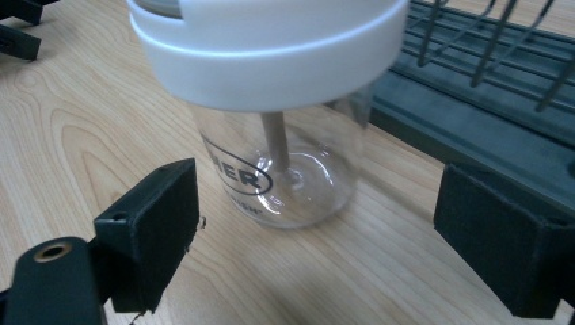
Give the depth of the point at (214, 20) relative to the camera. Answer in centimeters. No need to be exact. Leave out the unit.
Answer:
6
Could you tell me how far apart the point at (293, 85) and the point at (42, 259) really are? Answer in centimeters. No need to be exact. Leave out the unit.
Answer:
6
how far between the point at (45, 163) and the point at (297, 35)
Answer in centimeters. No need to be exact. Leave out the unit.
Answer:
21
